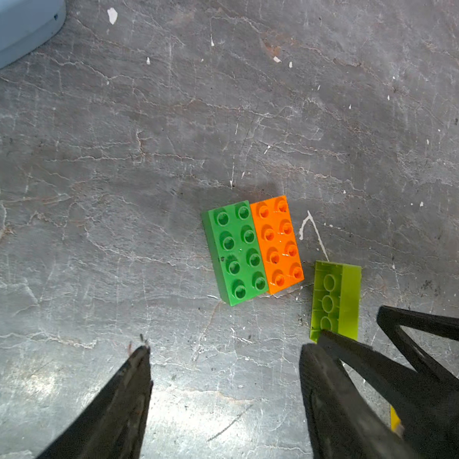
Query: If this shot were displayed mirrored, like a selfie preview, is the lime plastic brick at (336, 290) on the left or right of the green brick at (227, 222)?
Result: Left.
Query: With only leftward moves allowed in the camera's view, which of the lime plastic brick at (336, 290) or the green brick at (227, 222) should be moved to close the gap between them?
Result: The lime plastic brick.
